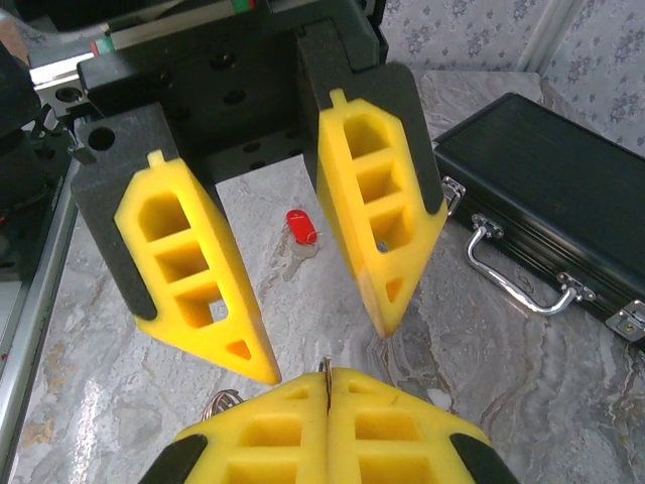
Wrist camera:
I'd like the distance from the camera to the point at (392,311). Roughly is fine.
It's 10 centimeters away.
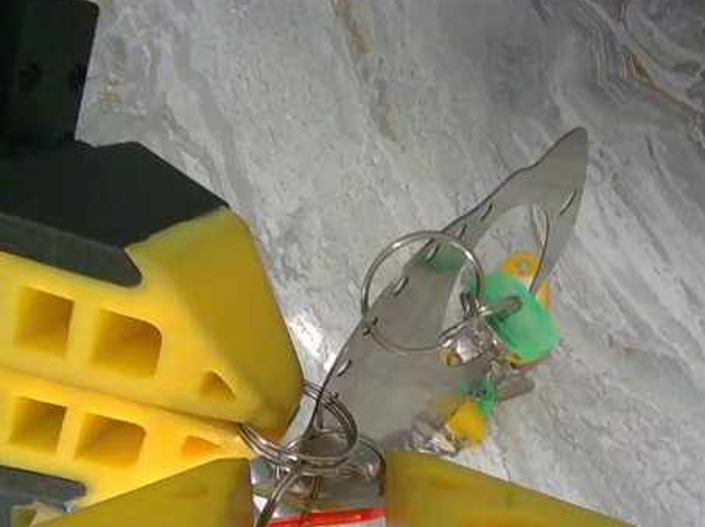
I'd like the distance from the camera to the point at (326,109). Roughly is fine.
It's 33 centimeters away.
